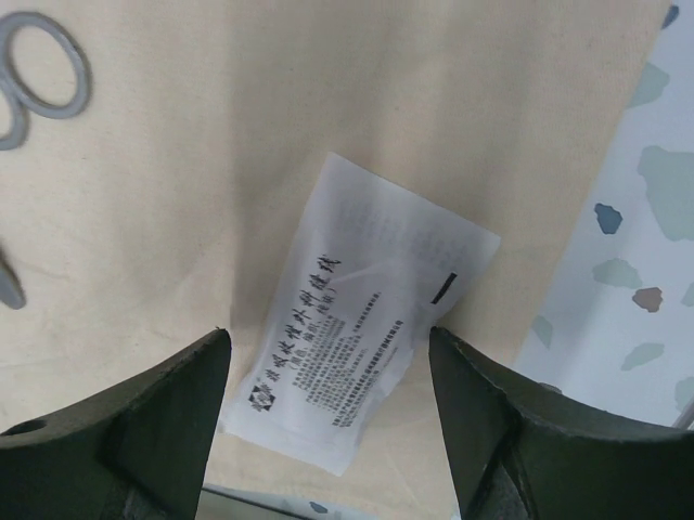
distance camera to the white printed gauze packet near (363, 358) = 15.9 cm
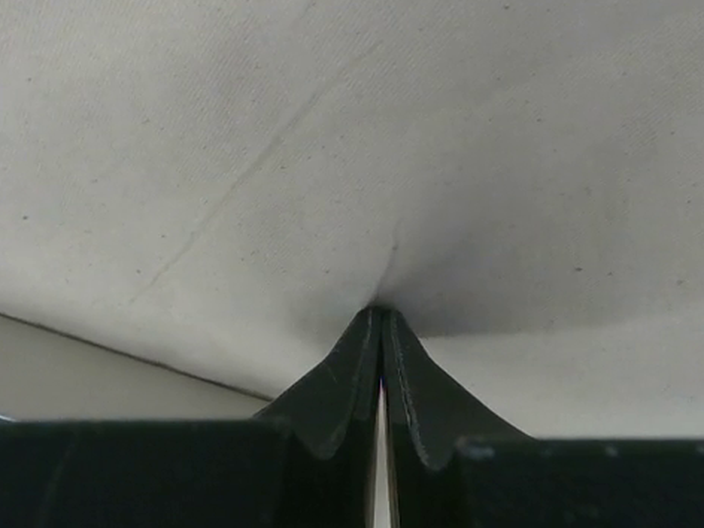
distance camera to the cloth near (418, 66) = 10.4 cm
